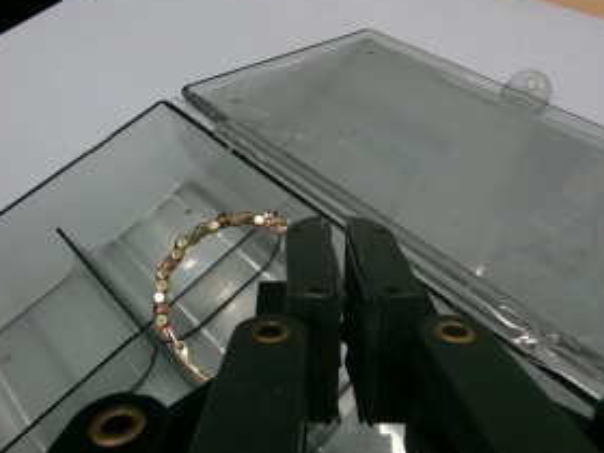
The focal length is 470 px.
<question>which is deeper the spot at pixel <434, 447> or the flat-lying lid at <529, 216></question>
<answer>the flat-lying lid at <529, 216></answer>
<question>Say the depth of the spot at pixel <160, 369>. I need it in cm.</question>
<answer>16.0 cm</answer>
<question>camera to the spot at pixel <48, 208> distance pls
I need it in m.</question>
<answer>0.165 m</answer>
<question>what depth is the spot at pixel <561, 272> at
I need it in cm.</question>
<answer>16.7 cm</answer>
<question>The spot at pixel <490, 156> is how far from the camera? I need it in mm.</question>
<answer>197 mm</answer>
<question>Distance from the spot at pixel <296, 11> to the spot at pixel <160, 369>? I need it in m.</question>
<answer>0.220 m</answer>
